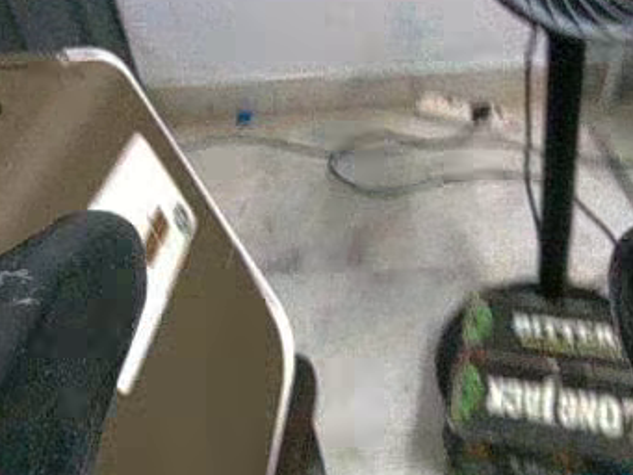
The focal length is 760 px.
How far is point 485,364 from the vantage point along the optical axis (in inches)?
33.50

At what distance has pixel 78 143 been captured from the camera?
0.285m

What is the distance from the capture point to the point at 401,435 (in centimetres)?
96.6

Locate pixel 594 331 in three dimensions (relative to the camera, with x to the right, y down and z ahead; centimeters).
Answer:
(31.8, 10.7, 85.9)

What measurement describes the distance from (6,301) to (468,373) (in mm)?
814

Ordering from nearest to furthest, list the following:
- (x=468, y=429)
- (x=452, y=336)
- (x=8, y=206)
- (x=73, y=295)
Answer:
1. (x=73, y=295)
2. (x=8, y=206)
3. (x=468, y=429)
4. (x=452, y=336)

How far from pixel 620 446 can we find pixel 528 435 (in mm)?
92

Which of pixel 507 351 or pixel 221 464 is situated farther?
pixel 507 351

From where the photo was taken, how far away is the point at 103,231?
8.8cm

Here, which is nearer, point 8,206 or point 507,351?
point 8,206

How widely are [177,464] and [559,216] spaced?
0.650 meters

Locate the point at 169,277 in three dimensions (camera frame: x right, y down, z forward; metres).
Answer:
(-0.061, 0.017, 0.320)

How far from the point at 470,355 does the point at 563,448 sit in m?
0.139

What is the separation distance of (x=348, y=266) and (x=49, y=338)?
1.122 meters

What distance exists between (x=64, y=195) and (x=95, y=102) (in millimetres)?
48

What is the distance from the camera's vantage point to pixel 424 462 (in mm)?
936

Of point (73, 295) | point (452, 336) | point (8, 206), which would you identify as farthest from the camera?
point (452, 336)

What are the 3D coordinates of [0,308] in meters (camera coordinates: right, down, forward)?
(-0.029, 0.006, 0.069)

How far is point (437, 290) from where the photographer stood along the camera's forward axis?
3.717ft

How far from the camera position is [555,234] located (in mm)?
865

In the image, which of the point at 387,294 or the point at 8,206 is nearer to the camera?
the point at 8,206

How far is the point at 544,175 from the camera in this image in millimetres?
828

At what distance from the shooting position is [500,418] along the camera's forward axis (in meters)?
0.812
